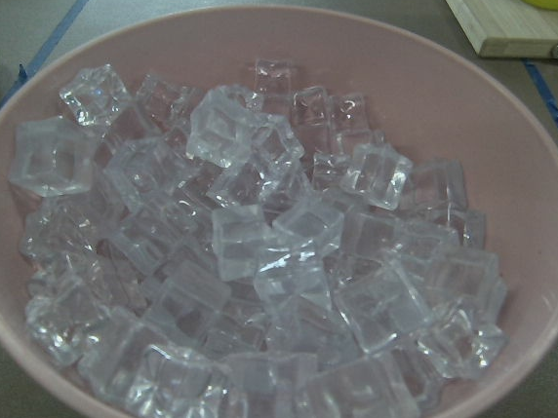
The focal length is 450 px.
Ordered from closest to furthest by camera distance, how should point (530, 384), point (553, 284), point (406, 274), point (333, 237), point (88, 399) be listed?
1. point (88, 399)
2. point (553, 284)
3. point (406, 274)
4. point (333, 237)
5. point (530, 384)

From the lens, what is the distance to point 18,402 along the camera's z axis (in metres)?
0.190

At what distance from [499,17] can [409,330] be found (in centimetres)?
36.1

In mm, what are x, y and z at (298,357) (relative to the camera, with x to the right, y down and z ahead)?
(6, 44, 135)

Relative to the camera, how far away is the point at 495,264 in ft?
0.515

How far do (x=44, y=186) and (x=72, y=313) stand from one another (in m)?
0.056

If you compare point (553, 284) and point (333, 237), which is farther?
point (333, 237)

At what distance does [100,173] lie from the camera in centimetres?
18.5

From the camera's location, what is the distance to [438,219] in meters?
0.198

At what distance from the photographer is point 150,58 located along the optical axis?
21.1 centimetres

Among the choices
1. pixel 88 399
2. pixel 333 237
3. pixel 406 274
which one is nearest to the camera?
pixel 88 399

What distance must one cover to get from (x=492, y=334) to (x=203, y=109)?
147 millimetres

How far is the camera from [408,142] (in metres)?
0.226

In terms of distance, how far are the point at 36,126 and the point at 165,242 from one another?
0.064 meters

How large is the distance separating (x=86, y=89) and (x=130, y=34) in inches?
1.36

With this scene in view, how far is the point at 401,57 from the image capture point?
0.211m

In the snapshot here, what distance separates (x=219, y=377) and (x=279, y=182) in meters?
0.100

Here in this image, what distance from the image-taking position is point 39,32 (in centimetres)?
38.0

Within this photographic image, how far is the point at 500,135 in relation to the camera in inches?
7.35

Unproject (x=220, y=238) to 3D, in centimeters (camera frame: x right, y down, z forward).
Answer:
(-2.3, 1.2, 18.3)

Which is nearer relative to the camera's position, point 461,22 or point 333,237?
point 333,237

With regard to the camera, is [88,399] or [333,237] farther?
[333,237]

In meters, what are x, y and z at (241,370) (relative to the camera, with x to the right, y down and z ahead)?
(-0.011, 0.046, 0.129)
